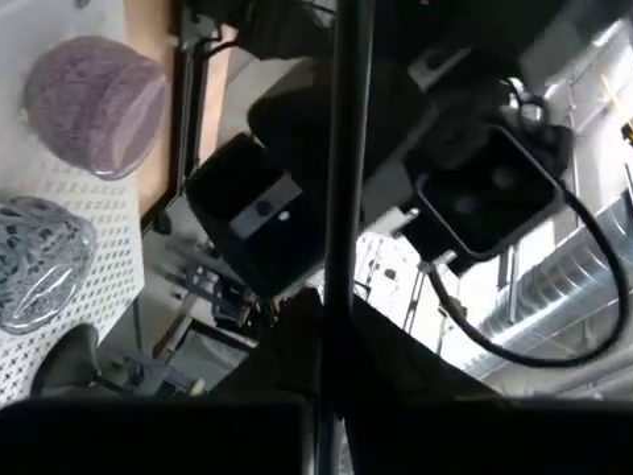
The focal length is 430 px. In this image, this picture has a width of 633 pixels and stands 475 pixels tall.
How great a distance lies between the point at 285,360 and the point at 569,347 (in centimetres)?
367.3

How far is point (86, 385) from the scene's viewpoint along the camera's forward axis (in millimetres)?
338

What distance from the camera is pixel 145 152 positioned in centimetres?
22.4

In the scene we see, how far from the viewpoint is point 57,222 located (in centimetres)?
18.6

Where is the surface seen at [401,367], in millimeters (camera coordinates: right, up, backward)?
(13, -20, -67)

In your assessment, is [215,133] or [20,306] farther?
[215,133]

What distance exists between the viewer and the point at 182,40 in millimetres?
555

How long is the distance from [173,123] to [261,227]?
0.576 meters

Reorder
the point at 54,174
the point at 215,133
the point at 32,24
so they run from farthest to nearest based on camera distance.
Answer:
the point at 215,133 > the point at 54,174 > the point at 32,24

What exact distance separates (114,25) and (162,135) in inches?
18.85

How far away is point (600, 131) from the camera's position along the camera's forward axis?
3.590m

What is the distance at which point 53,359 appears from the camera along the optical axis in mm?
304

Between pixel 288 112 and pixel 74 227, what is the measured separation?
0.121m

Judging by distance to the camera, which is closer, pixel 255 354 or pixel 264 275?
pixel 255 354

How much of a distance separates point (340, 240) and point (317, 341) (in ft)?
0.062

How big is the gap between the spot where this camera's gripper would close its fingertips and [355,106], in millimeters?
55

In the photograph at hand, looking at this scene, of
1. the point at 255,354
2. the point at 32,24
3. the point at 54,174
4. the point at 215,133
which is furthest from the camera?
the point at 215,133

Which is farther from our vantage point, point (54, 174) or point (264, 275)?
point (54, 174)

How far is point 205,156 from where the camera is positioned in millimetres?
877

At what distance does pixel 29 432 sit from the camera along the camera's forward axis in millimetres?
32

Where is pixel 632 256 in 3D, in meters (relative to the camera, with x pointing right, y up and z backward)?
(1.770, -0.108, -2.500)

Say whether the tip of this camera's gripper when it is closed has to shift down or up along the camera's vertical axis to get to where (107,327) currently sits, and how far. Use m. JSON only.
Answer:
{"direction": "down", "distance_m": 0.066}

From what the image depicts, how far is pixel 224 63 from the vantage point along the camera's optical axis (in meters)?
0.766

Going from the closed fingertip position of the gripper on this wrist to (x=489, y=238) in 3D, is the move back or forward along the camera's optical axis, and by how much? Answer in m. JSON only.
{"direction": "forward", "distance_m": 0.088}

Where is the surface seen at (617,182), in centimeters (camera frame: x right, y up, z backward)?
(216.7, 39.5, -319.9)

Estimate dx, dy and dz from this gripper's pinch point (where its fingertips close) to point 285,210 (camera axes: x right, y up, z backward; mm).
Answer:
(-16, 29, -64)

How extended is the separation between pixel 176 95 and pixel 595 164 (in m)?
3.788
